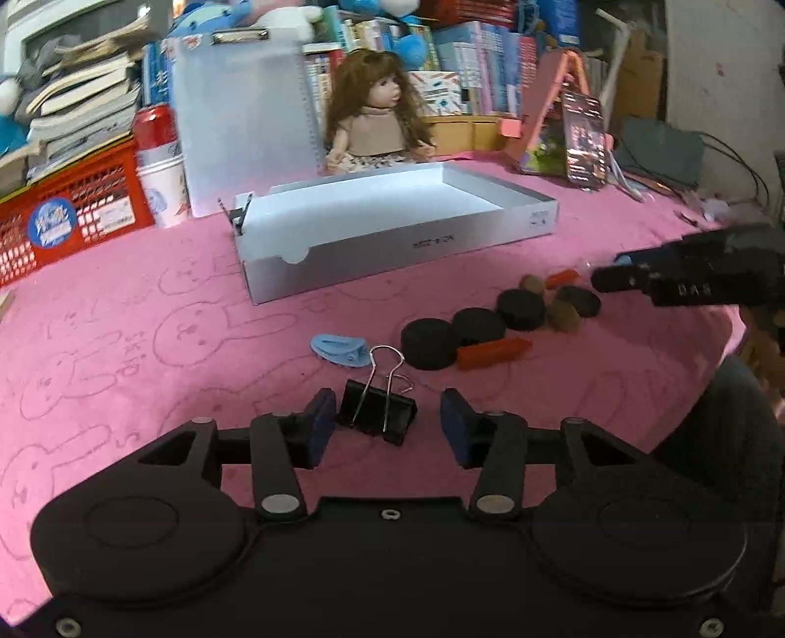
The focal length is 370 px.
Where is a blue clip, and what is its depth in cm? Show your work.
Position in the image: (344, 351)
Opposite edges: (311, 347), (369, 354)
Span in the image = √((369 − 311)² + (354 − 347)²) = 58 px
Real span ≈ 3.4 cm
Distance = focal length × real span / span in the image = 370 × 3.4 / 58 = 21.7 cm
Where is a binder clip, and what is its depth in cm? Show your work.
Position in the image: (372, 411)
Opposite edges: (351, 379), (415, 405)
Span in the image = √((415 − 351)² + (405 − 379)²) = 69 px
Real span ≈ 3.1 cm
Distance = focal length × real span / span in the image = 370 × 3.1 / 69 = 16.6 cm
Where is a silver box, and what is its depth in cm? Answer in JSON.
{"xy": [309, 235], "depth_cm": 35.3}
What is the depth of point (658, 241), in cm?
34.1
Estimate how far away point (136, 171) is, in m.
0.425
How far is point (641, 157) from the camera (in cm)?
62.7
